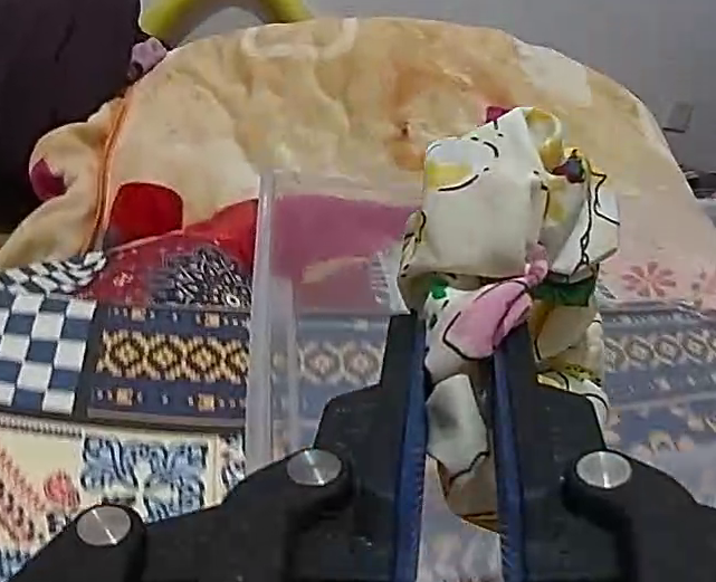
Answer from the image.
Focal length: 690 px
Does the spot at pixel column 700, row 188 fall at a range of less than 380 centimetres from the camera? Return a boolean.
True
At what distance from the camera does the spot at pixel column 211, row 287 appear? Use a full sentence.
Along the camera's viewing axis, the spot at pixel column 211, row 287 is 43.0 centimetres out.
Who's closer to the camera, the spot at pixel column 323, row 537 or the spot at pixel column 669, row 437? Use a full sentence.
Of the spot at pixel column 669, row 437 and the spot at pixel column 323, row 537, the one nearer the lens is the spot at pixel column 323, row 537.
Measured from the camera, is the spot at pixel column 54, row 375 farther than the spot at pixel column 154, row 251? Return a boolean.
False
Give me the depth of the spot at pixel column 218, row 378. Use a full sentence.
The camera is separated from the spot at pixel column 218, row 378 by 30.6 centimetres.
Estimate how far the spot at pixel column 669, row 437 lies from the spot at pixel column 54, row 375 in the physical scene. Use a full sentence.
The distance separating the spot at pixel column 54, row 375 and the spot at pixel column 669, row 437 is roughly 28.2 centimetres.
